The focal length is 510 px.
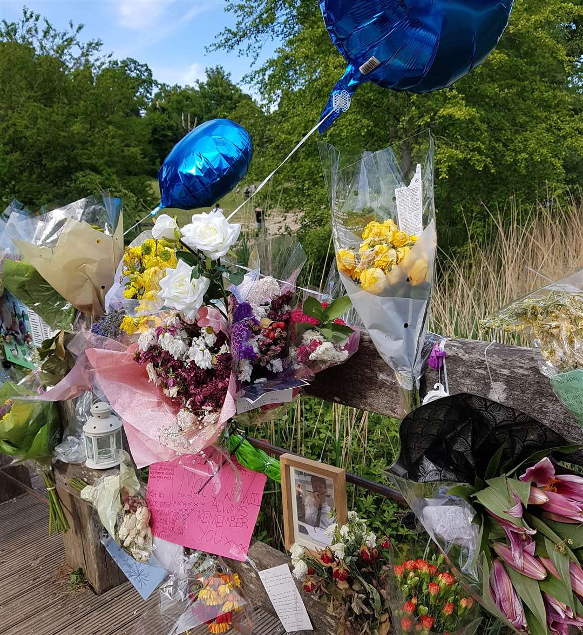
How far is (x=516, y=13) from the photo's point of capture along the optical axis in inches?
206

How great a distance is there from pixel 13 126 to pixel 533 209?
7675 millimetres

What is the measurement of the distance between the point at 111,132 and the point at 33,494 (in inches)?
286

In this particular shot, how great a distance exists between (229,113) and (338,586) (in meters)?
8.33

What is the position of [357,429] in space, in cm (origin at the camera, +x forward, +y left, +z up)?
(262, -34, -58)

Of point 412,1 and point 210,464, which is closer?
point 412,1

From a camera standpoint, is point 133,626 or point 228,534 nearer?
point 228,534

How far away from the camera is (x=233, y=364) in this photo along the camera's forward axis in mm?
1172

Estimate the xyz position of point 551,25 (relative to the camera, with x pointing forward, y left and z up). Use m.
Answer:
(5.89, -3.02, 3.38)

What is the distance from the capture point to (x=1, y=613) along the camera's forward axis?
203 cm

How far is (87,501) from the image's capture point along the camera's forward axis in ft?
6.25

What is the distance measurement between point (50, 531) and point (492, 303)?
8.55ft

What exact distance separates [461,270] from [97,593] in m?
2.84

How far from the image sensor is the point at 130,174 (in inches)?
379

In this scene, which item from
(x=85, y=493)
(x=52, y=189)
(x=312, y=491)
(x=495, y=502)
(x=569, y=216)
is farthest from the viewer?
(x=52, y=189)

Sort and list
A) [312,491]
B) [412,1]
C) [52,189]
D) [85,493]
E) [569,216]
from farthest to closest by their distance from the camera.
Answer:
[52,189]
[569,216]
[85,493]
[312,491]
[412,1]

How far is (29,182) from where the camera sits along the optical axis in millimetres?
8328

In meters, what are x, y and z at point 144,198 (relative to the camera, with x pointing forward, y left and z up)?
(9.44, 2.73, 2.21)

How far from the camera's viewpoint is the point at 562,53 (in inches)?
220

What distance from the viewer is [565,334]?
0.85 m

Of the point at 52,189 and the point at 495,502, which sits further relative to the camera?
the point at 52,189

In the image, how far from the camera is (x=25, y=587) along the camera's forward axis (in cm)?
217

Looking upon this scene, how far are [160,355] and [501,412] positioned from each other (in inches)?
30.4
